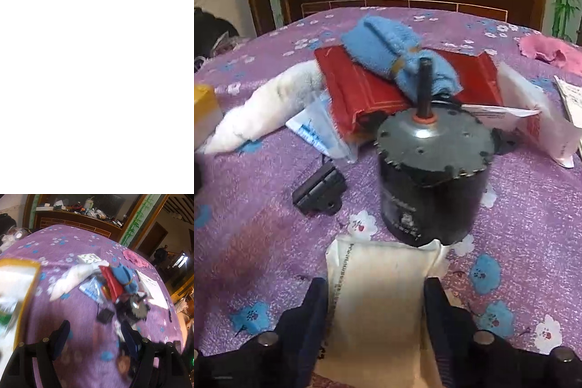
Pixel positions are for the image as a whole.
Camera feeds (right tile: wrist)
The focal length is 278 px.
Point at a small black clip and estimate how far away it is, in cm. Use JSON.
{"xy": [318, 190], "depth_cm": 15.6}
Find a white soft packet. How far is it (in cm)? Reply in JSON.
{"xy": [377, 315], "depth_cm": 11.6}
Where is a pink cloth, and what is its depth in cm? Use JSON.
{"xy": [566, 55], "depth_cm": 30.8}
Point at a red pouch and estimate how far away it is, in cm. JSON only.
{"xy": [358, 84], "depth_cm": 16.5}
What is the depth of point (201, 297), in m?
0.131
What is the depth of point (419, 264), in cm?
12.8
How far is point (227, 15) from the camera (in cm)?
122.1
